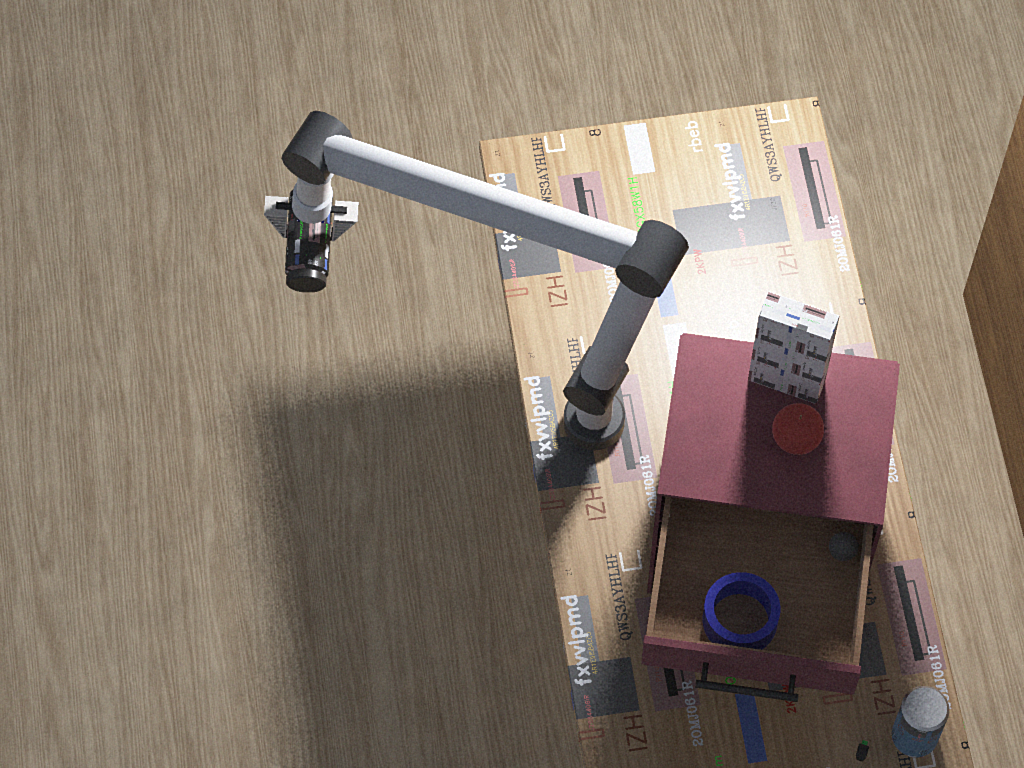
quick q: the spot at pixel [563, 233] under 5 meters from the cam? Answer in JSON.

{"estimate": true}

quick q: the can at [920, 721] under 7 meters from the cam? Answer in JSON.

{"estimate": true}

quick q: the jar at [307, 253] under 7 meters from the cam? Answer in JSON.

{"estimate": true}

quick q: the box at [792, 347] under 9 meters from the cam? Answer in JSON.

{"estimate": true}

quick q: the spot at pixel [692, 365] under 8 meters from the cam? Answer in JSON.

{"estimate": true}

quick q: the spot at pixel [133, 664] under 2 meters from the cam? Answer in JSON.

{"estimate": false}

